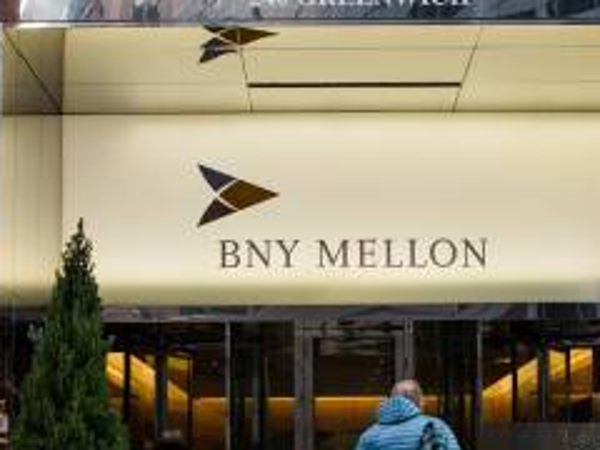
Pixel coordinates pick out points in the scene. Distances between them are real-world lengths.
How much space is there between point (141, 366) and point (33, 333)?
66.7 inches

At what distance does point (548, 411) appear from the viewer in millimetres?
11482

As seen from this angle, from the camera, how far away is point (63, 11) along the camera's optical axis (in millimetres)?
9659

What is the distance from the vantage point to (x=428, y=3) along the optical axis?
9.66 meters

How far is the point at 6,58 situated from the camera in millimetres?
9727

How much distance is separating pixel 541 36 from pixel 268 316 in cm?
317

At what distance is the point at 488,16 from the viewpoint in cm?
965

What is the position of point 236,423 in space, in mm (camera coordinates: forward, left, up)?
(11461, 541, -1683)

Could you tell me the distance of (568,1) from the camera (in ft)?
31.7

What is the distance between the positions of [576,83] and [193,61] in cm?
307

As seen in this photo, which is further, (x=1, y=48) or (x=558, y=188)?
(x=558, y=188)

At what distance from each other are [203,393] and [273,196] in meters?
1.78

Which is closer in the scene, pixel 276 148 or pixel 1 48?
pixel 1 48

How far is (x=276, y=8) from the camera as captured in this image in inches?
382

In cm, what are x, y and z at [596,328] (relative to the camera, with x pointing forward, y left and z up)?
(1165, -256, -89)

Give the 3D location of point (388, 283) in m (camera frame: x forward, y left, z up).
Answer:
(11.46, -0.75, -0.50)

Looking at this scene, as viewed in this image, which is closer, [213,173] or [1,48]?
[1,48]

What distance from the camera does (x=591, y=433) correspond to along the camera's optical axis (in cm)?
1148

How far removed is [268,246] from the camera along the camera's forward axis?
37.8ft

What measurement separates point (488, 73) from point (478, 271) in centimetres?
170

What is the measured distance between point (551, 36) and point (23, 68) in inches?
151
